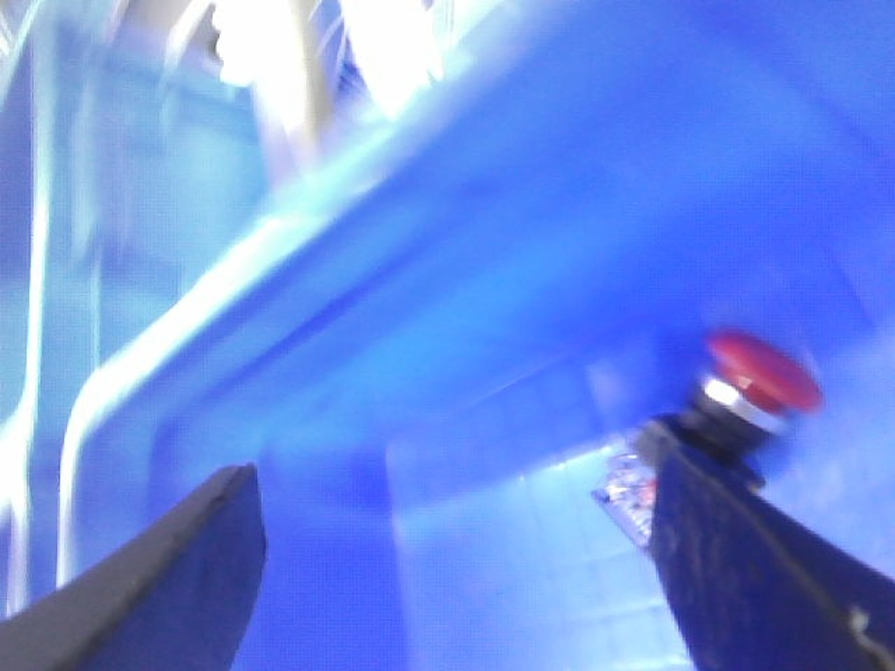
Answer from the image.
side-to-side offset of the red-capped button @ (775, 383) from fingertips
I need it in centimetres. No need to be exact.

10 centimetres right

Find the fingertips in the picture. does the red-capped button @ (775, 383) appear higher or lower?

higher

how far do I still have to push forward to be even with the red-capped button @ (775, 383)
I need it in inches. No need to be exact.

4 inches

